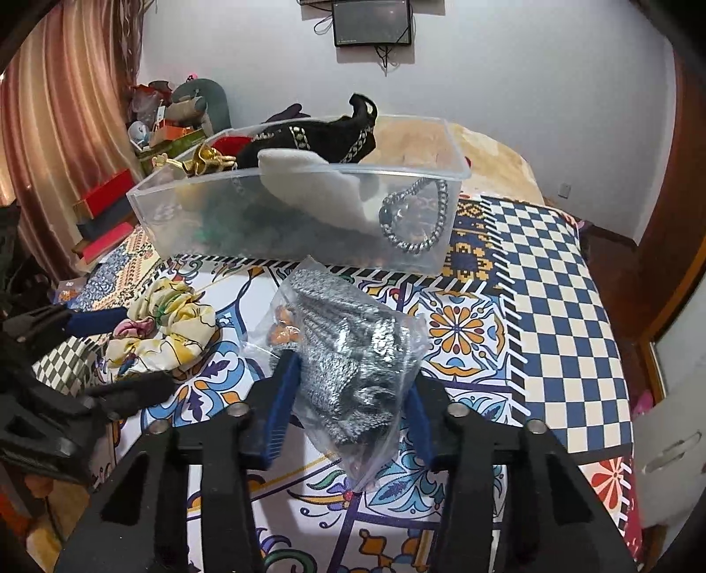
> what depth is the spot at (471, 354) at
Use centimetres. Digits only.
13.2
> Camera distance of the spot at (255, 163)? Use centimetres. Digits only.
14.0
> Is the spot at (350, 237) nearer than 7 centimeters to the camera or not? (yes/no)
No.
> I need to know if the spot at (320, 341) is closer than 20 centimeters to the camera. (yes/no)
Yes.
